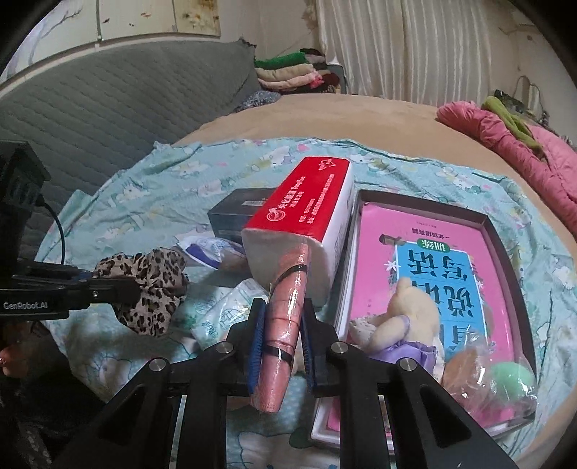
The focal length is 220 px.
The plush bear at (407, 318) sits 12.8 cm from the camera.
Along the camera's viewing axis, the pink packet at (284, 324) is 9.4 cm out.
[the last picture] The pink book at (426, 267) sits 21.9 cm from the camera.
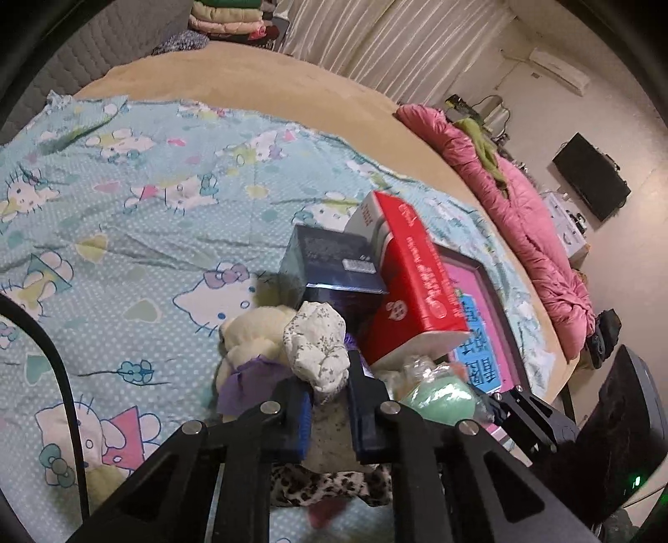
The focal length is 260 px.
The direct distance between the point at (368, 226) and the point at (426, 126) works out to 96.7 cm.
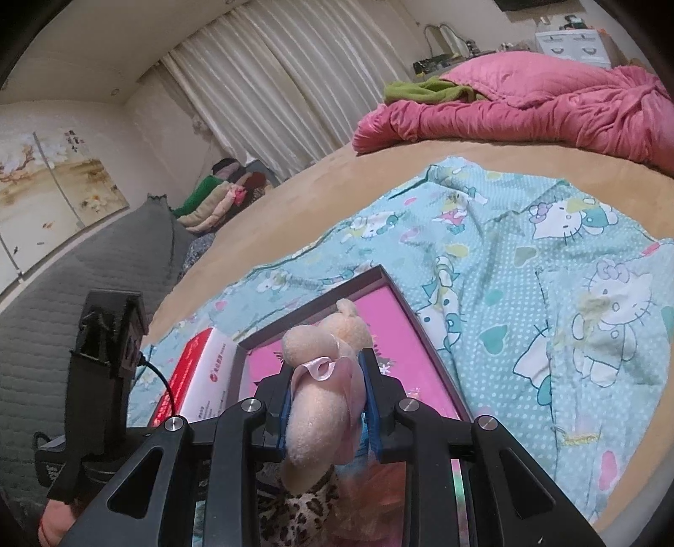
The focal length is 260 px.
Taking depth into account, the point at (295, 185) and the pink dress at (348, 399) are 135.5 cm apart.
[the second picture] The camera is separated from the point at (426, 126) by 87.7 cm.
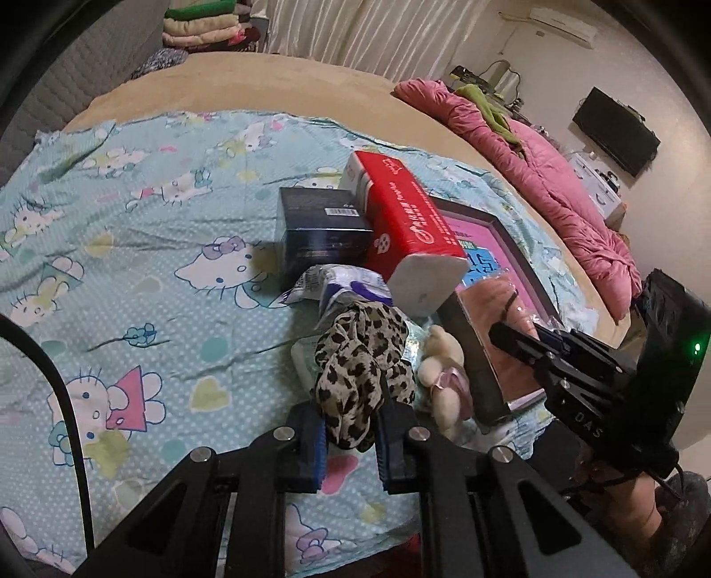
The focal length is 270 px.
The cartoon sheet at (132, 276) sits 18.4 cm from the camera.
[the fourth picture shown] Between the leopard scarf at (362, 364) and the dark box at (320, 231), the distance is 13.7 cm.
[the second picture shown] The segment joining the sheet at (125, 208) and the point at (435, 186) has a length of 69.4 cm.
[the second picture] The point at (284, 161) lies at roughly 36.1 cm from the camera.
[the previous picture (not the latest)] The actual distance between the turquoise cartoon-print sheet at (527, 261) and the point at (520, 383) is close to 13.5 cm.
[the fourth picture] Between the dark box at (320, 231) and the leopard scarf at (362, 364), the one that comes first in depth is the leopard scarf.
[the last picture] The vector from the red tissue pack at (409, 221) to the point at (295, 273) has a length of 10.5 cm.
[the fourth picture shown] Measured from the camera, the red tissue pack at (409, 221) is 20.9 cm away.
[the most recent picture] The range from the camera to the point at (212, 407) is 16.1 cm.
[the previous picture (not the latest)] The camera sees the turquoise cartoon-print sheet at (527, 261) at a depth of 21.1 cm.
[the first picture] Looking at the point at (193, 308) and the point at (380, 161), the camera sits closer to the point at (193, 308).
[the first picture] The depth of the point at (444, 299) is 18.5 cm.
